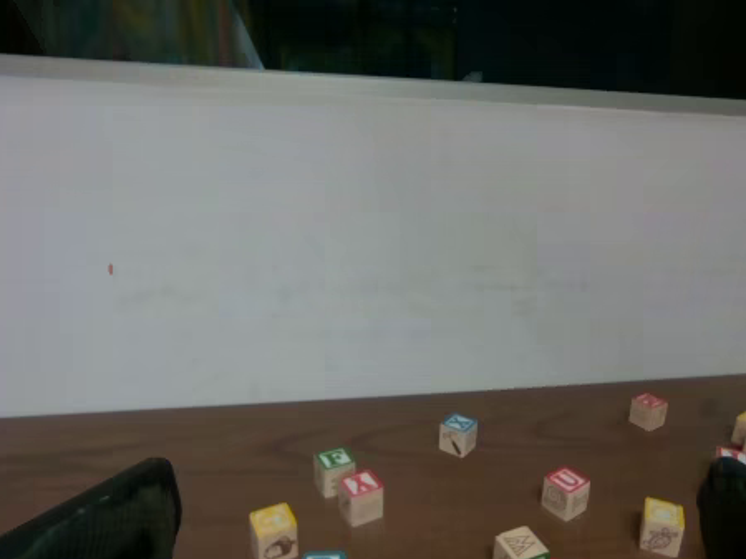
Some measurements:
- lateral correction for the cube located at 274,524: left
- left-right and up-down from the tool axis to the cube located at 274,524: 5 inches left, 10 inches down
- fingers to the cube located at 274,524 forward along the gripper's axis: 9 inches
